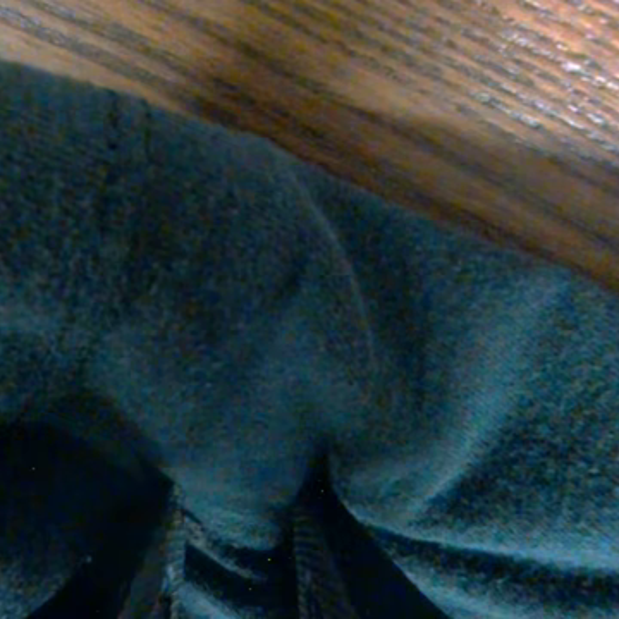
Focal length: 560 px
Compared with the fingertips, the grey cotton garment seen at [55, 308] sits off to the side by 2.7 cm to the left.
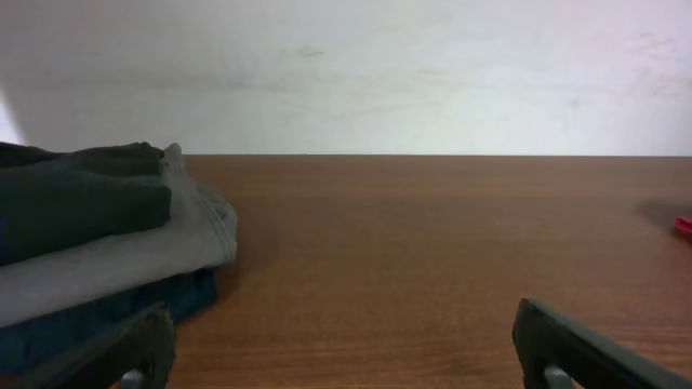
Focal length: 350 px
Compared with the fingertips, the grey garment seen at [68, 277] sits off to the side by 20.1 cm to the left.
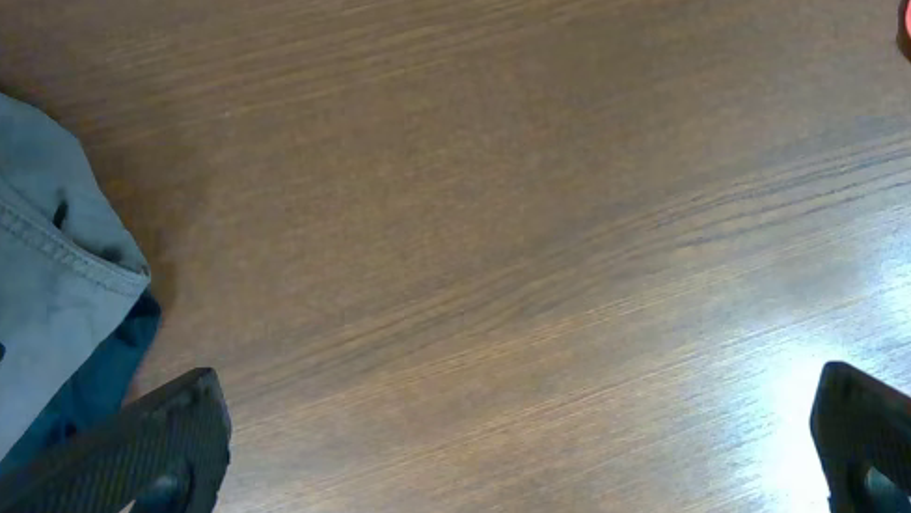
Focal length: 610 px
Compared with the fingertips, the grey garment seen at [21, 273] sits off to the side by 24.0 cm to the left.
